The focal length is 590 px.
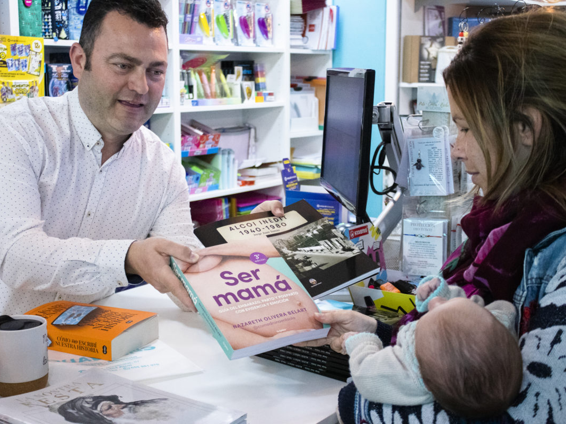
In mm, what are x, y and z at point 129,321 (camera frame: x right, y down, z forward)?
(-320, 229, 1223)

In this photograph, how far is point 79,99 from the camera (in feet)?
5.93

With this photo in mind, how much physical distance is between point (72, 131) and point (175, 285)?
0.83 m

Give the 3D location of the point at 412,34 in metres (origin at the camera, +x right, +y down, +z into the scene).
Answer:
(0.84, -1.15, 3.79)

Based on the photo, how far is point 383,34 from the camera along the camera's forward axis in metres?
3.91

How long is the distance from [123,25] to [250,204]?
2.37m

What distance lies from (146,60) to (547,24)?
118 centimetres

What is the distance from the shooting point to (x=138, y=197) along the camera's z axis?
1897 mm

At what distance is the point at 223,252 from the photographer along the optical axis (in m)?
1.15

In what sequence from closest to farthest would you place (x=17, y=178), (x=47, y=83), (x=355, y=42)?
1. (x=17, y=178)
2. (x=47, y=83)
3. (x=355, y=42)

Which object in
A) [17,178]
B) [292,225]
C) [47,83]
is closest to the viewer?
[292,225]

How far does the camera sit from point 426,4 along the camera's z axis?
3757 millimetres

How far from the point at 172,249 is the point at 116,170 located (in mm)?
772

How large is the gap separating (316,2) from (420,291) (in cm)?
341

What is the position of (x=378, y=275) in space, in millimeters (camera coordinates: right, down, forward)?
(260, 174, 1600)

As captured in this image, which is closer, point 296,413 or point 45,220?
point 296,413

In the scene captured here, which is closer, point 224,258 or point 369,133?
point 224,258

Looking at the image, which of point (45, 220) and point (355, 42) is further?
point (355, 42)

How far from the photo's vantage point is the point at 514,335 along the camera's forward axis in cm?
93

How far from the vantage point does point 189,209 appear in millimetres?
1954

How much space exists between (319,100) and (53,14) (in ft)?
7.12

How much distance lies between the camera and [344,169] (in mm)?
1765

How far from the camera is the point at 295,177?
8.18 feet
